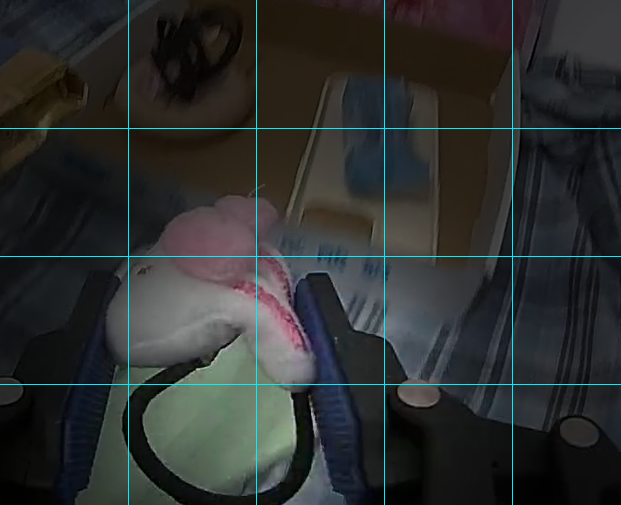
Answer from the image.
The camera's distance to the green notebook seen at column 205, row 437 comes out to 7.5 in.
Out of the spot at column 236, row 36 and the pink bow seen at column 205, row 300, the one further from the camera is the spot at column 236, row 36.
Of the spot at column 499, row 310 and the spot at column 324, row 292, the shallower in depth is the spot at column 324, row 292.
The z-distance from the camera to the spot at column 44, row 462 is 2.7 in.
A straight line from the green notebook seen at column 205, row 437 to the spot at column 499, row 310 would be 5.5 in long.
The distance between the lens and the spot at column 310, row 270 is 9.7 in.
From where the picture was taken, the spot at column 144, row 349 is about 3.9 in away.
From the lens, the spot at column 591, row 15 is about 16.6 in away.
